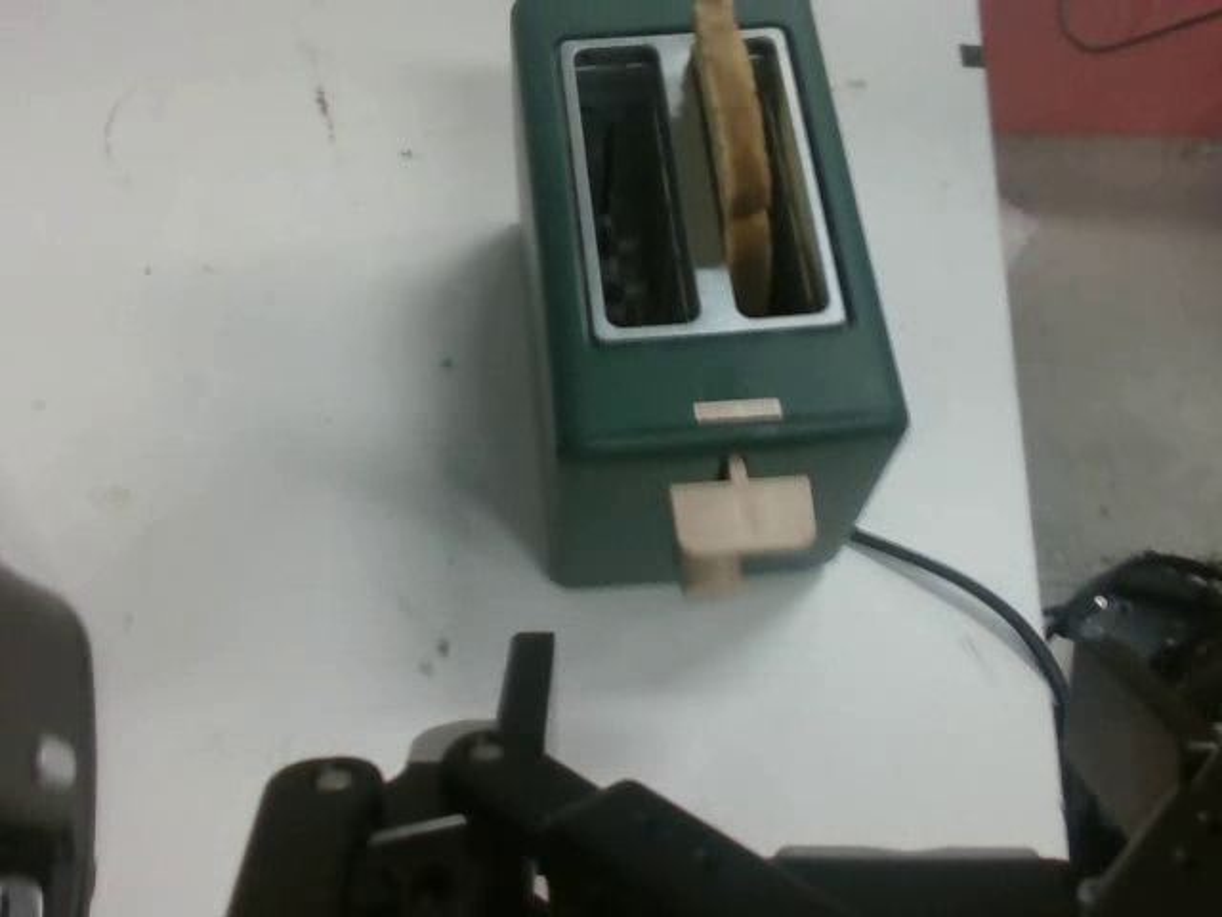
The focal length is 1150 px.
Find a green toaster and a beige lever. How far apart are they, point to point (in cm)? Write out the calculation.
Green toaster: pixel (705, 363), depth ≈ 42.2 cm
Beige lever: pixel (741, 526), depth ≈ 41.2 cm
Gap across the image ≈ 6.0 cm
Depth gap = 42.2 − 41.2 = 1.0 cm
Straight-line distance = √(gap across the image² + depth gap²) = √(6.0² + 1.0²) = 6.1 cm
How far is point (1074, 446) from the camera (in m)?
1.238
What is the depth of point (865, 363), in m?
0.424
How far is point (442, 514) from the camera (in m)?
0.563
